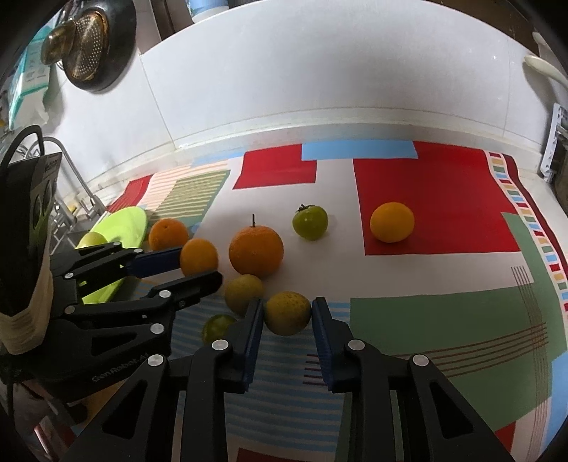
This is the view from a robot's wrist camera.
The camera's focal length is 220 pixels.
### If I'm looking through this camera, how far away is the speckled yellowish fruit at x=287, y=313? Give it in centimeters. Answer in JSON.
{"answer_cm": 11.5}

### What is the range offset of pixel x=322, y=60 behind the lone yellow-orange fruit at x=391, y=222? Give it in centimeters. Answer in JSON.
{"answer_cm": 5.5}

### Pixel x=287, y=73 is how far from the camera? Give it in centimeters. Answer in JSON.
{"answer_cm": 22.8}

### Depth reading at pixel x=278, y=406? Give it in centimeters. Answer in JSON.
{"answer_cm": 10.2}

### Pixel x=452, y=198 — depth? Give it in centimeters. Answer in JSON.
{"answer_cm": 18.1}

### Which is further into the scene, pixel x=396, y=291 or pixel x=218, y=333? Answer in JSON.
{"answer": "pixel x=396, y=291"}

### distance camera pixel x=166, y=196
Give it in centimeters. Answer in JSON.
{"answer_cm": 30.1}

